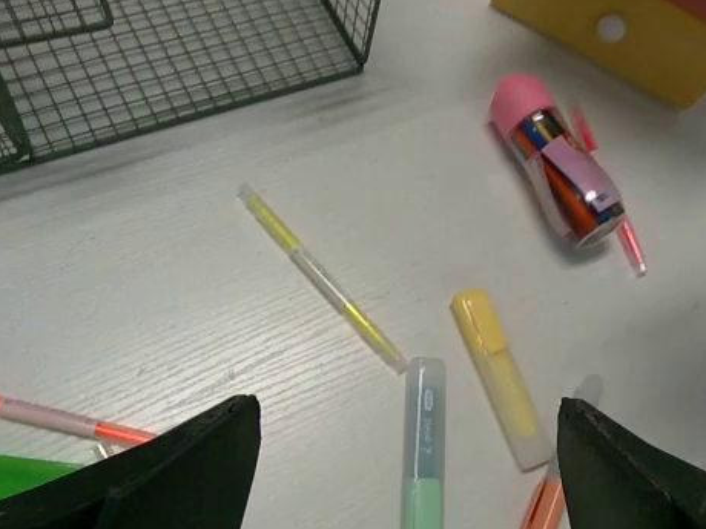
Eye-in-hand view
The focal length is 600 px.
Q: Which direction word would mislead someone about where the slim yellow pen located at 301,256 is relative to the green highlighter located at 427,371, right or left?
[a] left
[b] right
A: [b]
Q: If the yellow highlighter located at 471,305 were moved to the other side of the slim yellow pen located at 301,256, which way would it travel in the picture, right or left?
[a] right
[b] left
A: [b]
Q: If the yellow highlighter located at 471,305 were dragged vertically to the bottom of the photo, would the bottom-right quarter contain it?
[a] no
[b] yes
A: [b]
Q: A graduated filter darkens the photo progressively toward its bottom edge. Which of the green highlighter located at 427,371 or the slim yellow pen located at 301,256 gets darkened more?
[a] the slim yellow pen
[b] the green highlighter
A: [b]
